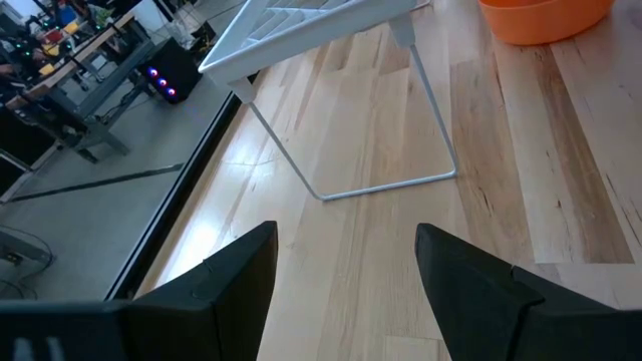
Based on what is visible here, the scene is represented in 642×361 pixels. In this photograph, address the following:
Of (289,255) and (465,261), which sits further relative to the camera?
(289,255)

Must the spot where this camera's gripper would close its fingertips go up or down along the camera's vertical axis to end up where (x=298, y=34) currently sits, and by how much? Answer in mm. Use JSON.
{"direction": "up", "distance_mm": 103}

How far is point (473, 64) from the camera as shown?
1.093 ft

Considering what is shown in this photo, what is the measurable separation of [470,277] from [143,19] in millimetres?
3883

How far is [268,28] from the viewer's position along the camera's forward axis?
0.738ft

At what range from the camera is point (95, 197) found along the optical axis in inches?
96.56

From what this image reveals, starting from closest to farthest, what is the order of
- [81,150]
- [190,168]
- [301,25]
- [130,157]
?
1. [301,25]
2. [190,168]
3. [130,157]
4. [81,150]

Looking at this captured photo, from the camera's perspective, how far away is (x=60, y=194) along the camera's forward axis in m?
2.804

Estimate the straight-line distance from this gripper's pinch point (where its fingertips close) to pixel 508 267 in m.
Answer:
0.048

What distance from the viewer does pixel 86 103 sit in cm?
256.9

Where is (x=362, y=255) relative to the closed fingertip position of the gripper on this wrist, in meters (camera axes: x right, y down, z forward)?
(0.020, 0.036, 0.143)

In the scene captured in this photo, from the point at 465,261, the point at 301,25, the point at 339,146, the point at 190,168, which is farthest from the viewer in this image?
the point at 190,168

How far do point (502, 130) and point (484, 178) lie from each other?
0.168 feet

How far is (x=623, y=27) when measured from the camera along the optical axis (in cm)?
27.4

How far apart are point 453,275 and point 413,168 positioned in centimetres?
20.9

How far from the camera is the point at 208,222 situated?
0.372 m

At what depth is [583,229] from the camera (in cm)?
19.3

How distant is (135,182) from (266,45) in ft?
8.240

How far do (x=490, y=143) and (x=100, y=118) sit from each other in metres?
3.360

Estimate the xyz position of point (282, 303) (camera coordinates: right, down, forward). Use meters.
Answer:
(-0.033, 0.095, 0.257)

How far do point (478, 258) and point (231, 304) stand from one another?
0.193ft

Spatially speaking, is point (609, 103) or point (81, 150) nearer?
point (609, 103)

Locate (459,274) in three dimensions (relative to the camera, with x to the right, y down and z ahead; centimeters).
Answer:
(3.4, 2.2, 8.0)

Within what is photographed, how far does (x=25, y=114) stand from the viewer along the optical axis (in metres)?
2.552

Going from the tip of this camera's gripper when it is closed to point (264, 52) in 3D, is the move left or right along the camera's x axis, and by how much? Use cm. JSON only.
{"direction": "left", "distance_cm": 4.5}

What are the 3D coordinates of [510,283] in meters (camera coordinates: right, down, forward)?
(0.039, 0.021, 0.067)

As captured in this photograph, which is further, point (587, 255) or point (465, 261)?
point (587, 255)
